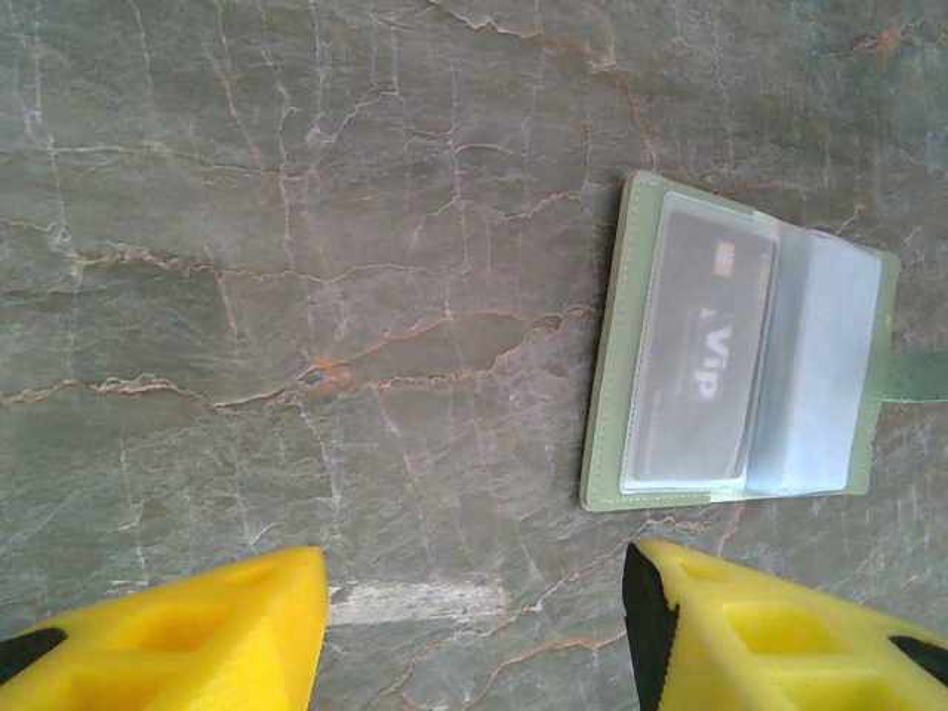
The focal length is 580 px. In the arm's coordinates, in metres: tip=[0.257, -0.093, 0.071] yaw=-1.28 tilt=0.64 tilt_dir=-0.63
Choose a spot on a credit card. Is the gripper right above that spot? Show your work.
Credit card: pixel (708, 302)
Spot straight below the gripper: (351, 480)
Offset right in the image ≈ 0.117 m
Offset up in the image ≈ 0.043 m
Image right, in the arm's axes = (cos(yaw), sin(yaw)) = (cos(-1.28), sin(-1.28)) = (0.287, -0.958)
Image up, in the arm's axes = (-sin(yaw), cos(yaw)) = (0.958, 0.287)
Move = offset right × image right + offset up × image up = 0.117 × (0.287, -0.958) + 0.043 × (0.958, 0.287) = (0.075, -0.100) m
New position = tip + move = (0.257, -0.093) + (0.075, -0.100) = (0.332, -0.193) m
Distance to move = √(0.075² + (-0.100)²) = 0.125 m
Lined up (within 0.02 m)? 0.125 ≥ 0.02, so no
